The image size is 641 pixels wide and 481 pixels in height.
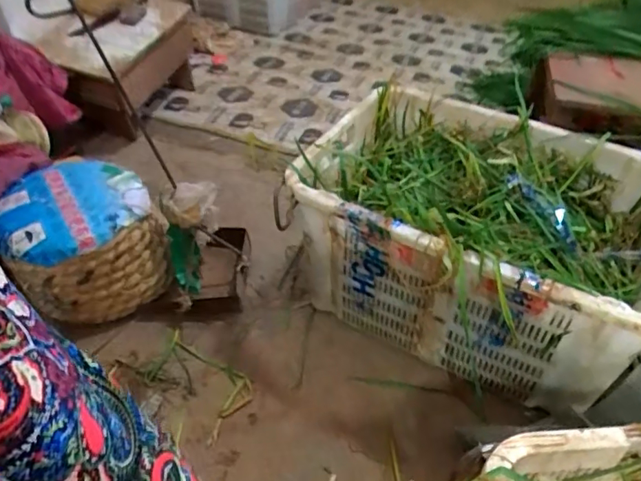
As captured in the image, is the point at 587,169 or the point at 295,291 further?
the point at 295,291

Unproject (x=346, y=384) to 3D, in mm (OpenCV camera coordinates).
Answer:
(55, 300, 1064)

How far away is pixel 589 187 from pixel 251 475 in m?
0.917

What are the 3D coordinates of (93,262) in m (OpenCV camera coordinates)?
(-0.451, 0.043, 1.035)

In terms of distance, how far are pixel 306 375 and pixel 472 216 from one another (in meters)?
0.494

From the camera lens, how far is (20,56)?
1.395 metres

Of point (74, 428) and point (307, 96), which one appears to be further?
point (307, 96)

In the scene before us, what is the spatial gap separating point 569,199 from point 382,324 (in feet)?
1.646

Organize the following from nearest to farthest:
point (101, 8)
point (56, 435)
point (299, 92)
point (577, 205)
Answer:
point (56, 435), point (577, 205), point (101, 8), point (299, 92)

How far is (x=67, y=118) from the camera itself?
1511 millimetres

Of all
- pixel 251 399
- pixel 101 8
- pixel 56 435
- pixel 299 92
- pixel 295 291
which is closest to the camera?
pixel 56 435

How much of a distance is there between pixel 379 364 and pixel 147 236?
0.581 metres

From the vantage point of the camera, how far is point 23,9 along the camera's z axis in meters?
1.628

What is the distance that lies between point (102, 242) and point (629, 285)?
1.044m

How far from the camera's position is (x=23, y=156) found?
45.74 inches

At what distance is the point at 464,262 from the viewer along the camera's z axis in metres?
0.807

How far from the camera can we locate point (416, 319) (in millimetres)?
1002

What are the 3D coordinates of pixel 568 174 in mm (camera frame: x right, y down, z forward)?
(545, -145, 1098)

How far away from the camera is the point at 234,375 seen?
1.065 meters

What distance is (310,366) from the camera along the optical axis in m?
1.120

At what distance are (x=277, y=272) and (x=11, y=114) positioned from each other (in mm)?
739

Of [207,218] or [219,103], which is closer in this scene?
[207,218]

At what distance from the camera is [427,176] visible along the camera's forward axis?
3.713 ft
